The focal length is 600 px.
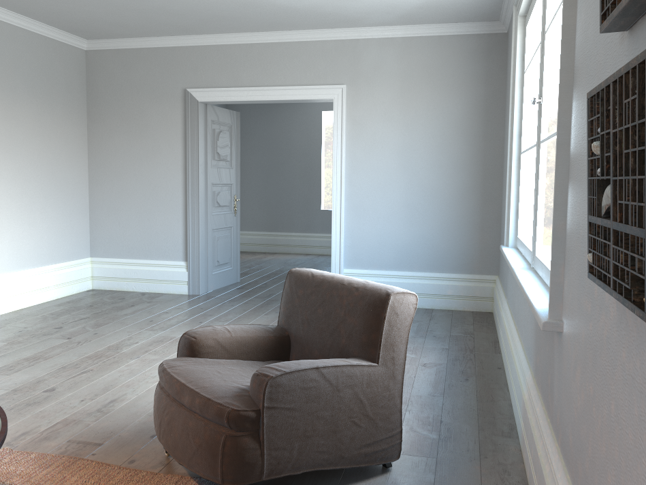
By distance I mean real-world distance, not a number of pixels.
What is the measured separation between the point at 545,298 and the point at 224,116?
5.20 metres

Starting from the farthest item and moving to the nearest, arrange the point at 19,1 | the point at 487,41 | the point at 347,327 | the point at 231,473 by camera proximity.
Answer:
the point at 487,41, the point at 19,1, the point at 347,327, the point at 231,473

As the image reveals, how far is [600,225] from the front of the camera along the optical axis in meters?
1.26

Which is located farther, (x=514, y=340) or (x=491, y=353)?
(x=491, y=353)

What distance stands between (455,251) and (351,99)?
1.83 m

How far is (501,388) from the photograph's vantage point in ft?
12.0

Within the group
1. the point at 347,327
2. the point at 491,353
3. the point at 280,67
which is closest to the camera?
the point at 347,327

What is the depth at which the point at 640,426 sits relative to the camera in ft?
3.70

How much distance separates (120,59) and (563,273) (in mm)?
5806

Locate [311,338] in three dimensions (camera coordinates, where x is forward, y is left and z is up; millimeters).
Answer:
(2802, 54, -446)

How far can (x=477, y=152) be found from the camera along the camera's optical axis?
578 cm

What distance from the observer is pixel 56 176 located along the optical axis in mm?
6261

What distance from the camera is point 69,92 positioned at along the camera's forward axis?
641cm

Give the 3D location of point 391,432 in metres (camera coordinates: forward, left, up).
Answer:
(2.54, -0.29, -0.79)

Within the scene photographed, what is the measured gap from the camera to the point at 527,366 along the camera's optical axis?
9.76 ft

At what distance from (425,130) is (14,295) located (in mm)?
4204

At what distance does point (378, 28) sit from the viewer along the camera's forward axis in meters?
5.83

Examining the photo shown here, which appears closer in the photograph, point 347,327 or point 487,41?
point 347,327

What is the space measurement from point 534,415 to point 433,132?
3783 mm

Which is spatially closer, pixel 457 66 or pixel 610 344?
pixel 610 344

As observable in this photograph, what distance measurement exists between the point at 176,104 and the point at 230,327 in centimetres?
420

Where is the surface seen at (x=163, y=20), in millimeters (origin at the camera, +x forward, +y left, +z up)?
(5680, 1501, 2095)

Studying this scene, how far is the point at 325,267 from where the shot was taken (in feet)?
28.9
